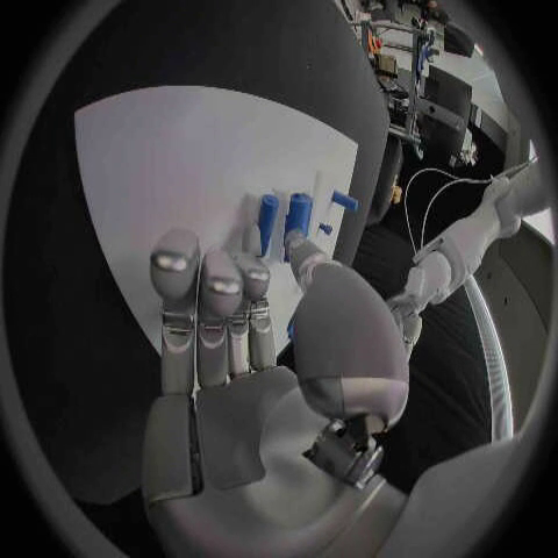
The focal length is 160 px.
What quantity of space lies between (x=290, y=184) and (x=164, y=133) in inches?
4.91

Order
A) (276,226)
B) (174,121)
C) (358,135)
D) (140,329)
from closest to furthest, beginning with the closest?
1. (174,121)
2. (140,329)
3. (276,226)
4. (358,135)

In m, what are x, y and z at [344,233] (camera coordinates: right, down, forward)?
(0.196, -0.101, 0.400)

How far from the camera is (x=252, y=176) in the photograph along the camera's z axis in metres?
0.12

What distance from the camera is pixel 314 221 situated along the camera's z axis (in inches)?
8.67

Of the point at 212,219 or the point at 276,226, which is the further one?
the point at 276,226

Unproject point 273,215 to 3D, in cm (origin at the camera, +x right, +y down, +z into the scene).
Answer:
(0.0, -4.5, 13.5)

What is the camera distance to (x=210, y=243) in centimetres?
11.9

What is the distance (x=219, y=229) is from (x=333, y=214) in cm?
22.3

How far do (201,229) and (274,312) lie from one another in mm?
169

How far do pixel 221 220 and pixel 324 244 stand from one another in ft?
0.75

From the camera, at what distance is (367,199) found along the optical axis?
486mm

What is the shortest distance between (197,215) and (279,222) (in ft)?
0.30

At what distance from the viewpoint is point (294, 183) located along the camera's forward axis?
0.16 metres

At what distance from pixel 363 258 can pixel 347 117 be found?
5.258 ft

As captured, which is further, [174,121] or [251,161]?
[251,161]

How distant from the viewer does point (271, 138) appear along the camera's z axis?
11.6cm

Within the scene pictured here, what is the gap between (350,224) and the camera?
0.42 m

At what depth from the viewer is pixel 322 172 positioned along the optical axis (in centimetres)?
19.0

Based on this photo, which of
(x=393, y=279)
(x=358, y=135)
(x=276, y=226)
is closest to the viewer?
(x=276, y=226)

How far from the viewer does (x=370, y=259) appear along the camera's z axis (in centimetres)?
155.9

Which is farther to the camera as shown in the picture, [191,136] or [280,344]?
[280,344]

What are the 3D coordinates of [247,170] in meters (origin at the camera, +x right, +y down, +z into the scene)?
(-0.022, -0.071, 0.115)
